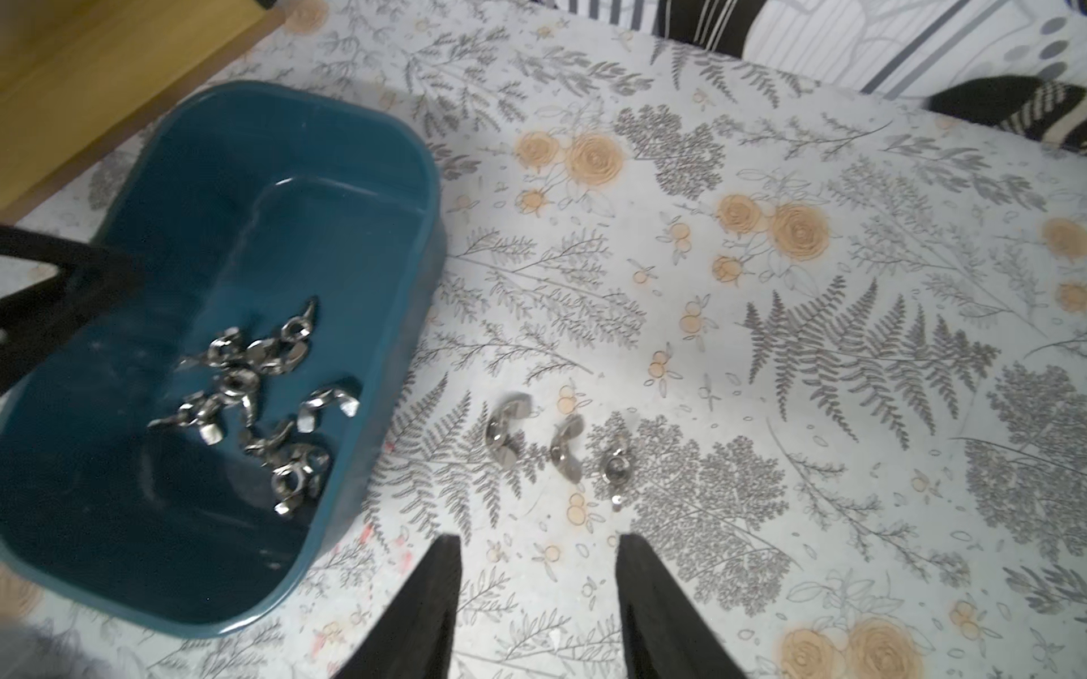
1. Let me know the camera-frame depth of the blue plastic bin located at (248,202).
0.261 m
